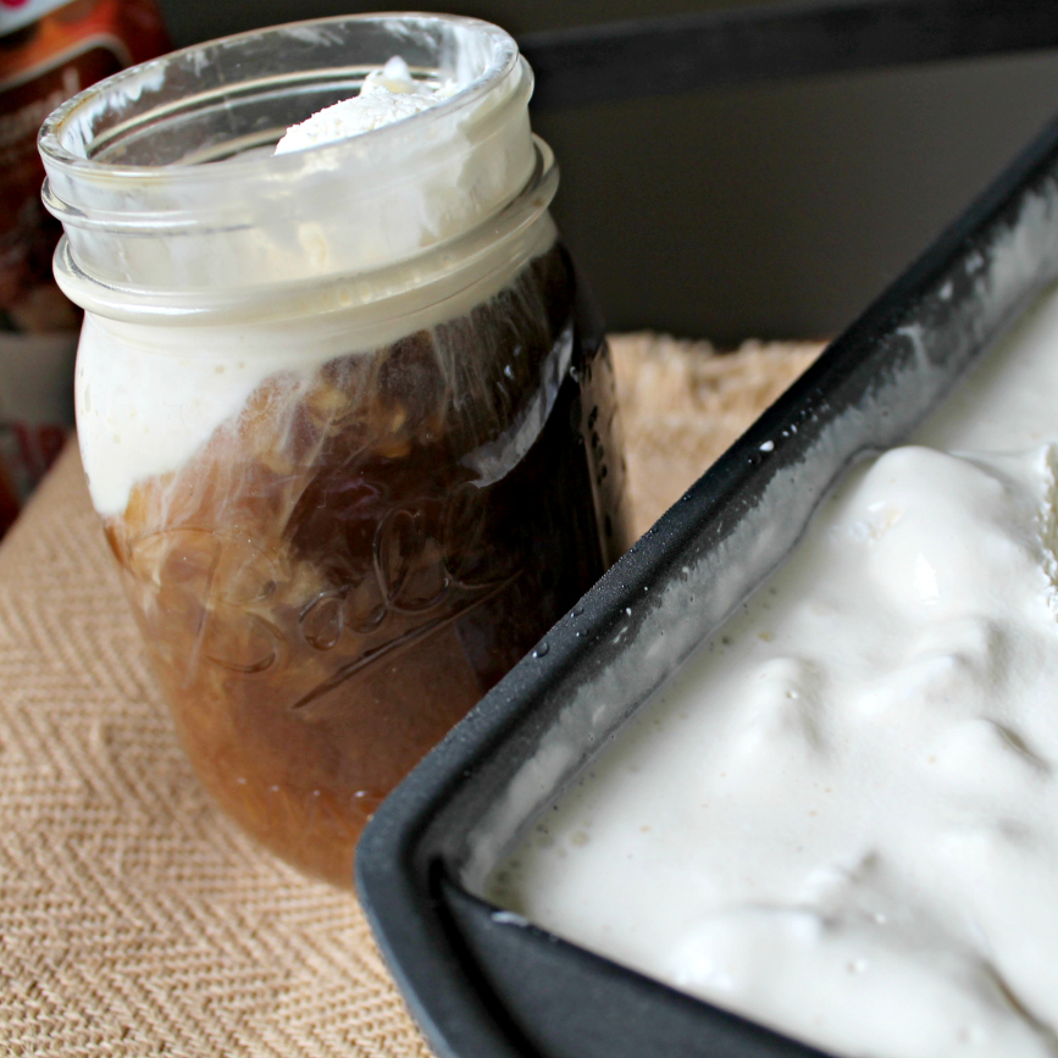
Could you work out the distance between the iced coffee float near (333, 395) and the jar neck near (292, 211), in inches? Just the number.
1.1

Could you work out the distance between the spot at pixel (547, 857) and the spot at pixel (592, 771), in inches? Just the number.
0.6

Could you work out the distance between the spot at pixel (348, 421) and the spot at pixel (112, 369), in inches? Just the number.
1.5

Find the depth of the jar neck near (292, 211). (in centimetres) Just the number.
24.3

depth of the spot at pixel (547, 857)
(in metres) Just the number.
0.231

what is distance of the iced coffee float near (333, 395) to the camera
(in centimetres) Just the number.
25.5

